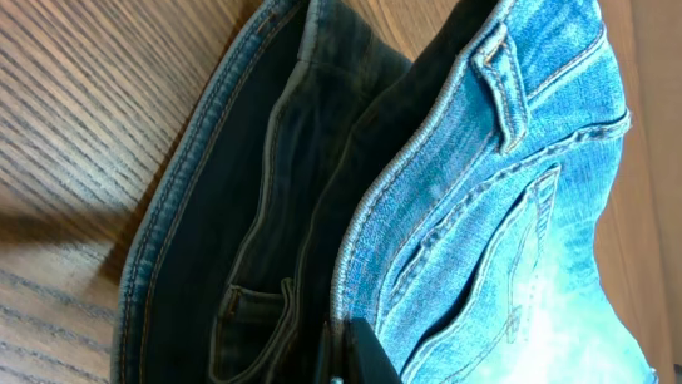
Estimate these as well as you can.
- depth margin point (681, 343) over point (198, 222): 82 centimeters
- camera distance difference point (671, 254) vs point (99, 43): 62 centimeters
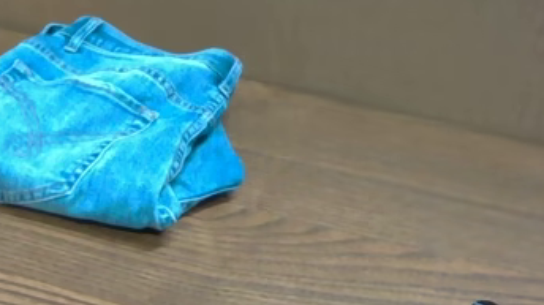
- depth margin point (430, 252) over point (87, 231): 6 centimeters
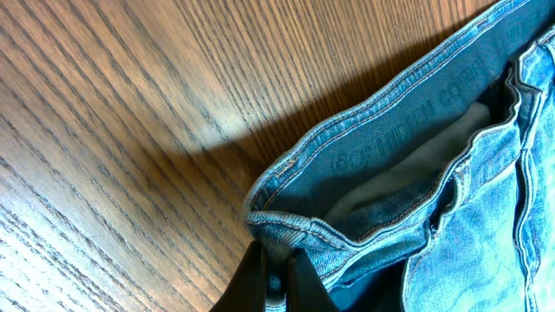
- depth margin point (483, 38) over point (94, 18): 8 centimeters
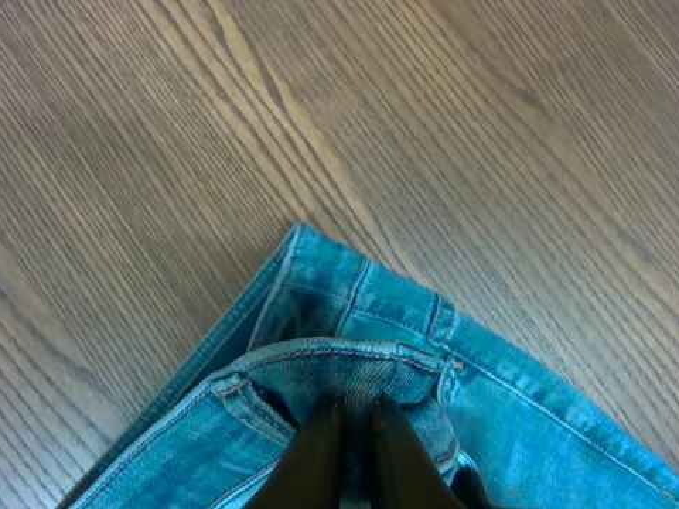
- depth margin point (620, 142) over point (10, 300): 4 centimeters
